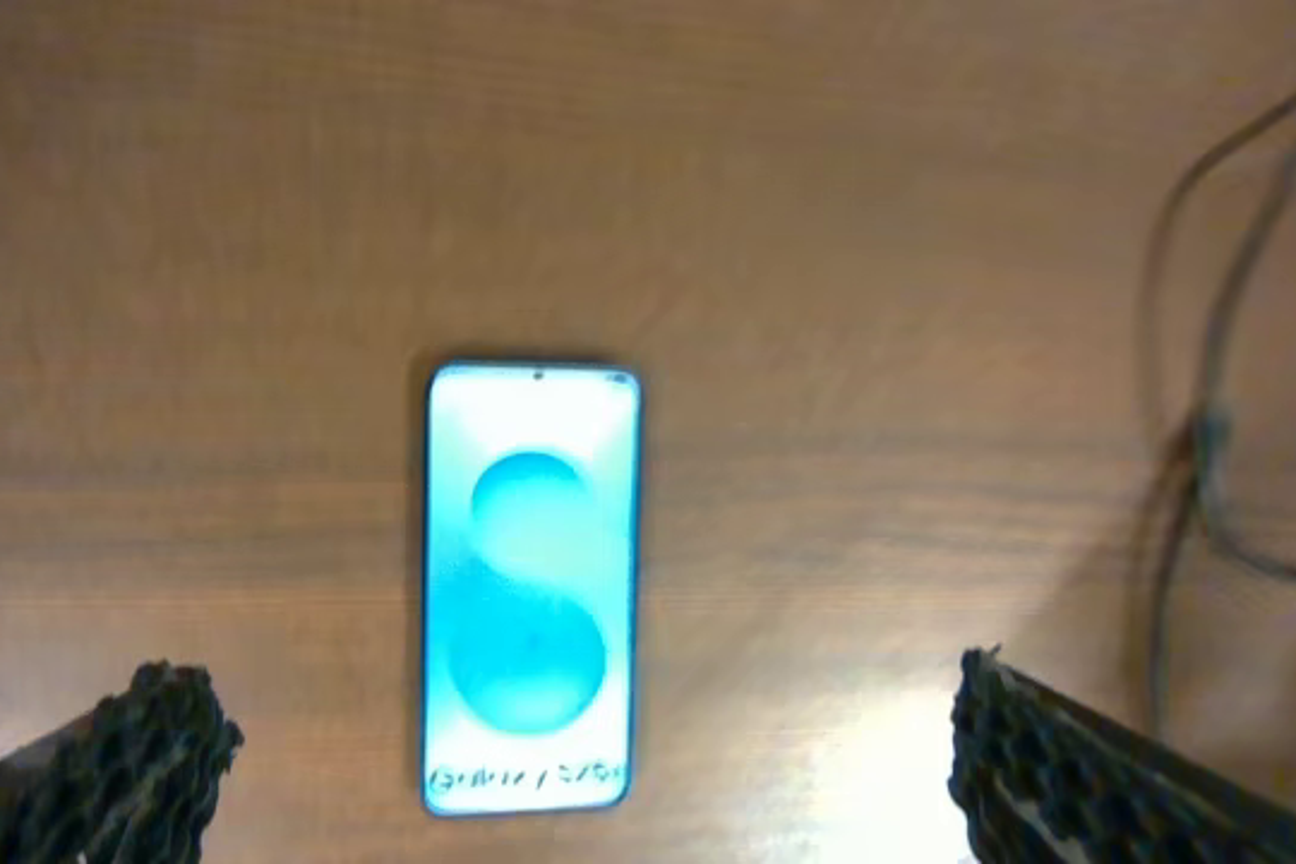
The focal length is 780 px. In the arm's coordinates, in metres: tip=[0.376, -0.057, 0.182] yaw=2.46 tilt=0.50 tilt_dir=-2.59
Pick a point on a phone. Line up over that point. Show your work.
Phone: pixel (531, 507)
Spot straight below the gripper: (501, 534)
Error right in the image ≈ 0.012 m
Error up in the image ≈ 0.009 m
Image right, in the arm's axes = (cos(yaw), sin(yaw)) = (cos(2.46), sin(2.46)) = (-0.777, 0.630)
Image up, in the arm's axes = (-sin(yaw), cos(yaw)) = (-0.630, -0.777)
Move = error right × image right + error up × image up = 0.012 × (-0.777, 0.630) + 0.009 × (-0.630, -0.777) = (-0.015, 0.001) m
Goal = tip + move = (0.376, -0.057) + (-0.015, 0.001) = (0.361, -0.056) m
Distance to move = √((-0.015)² + 0.001²) = 0.015 m
Lined up already (within 0.02 m)? 0.015 < 0.02, so yes
